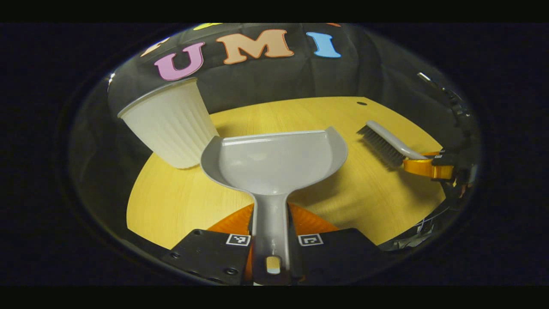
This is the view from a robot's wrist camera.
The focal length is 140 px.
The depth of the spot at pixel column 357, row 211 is 0.137 metres.
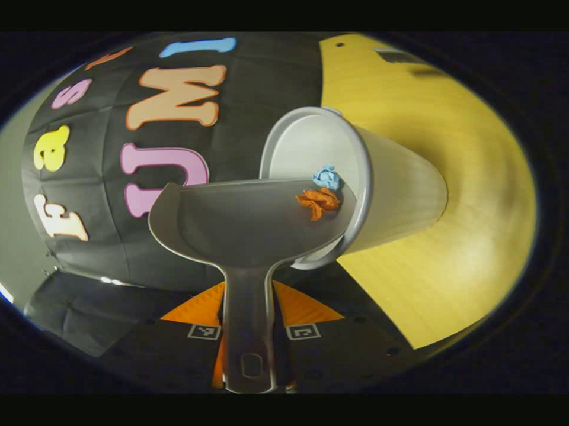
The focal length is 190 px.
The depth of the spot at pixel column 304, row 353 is 0.049 metres.
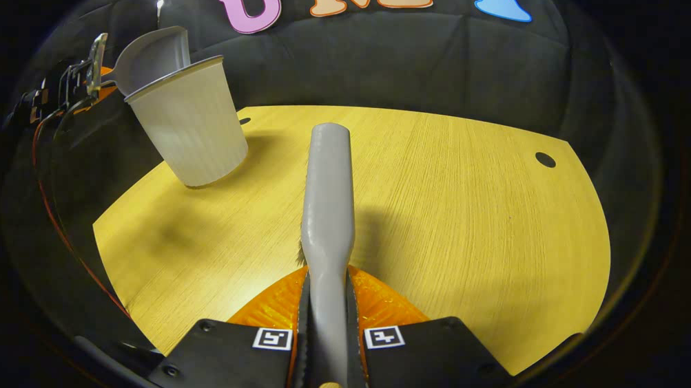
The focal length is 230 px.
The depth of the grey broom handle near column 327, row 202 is 0.132 metres.
